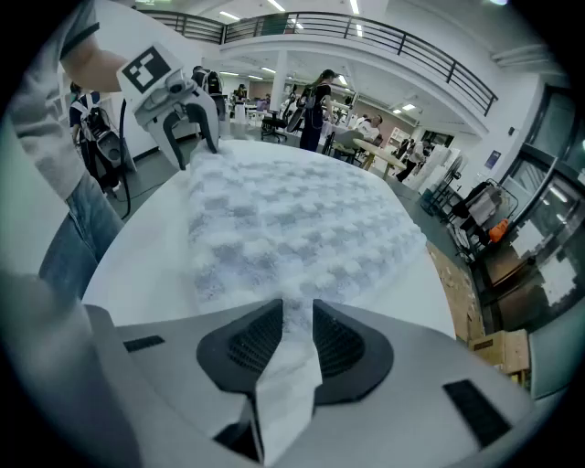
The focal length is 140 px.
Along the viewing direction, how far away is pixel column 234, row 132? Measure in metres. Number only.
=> 3.114
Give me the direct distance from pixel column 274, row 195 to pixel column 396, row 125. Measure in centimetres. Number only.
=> 634.2
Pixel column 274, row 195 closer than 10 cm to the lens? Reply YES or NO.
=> NO
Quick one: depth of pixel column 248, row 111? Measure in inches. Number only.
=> 140.4
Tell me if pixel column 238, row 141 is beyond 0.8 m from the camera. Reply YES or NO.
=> NO
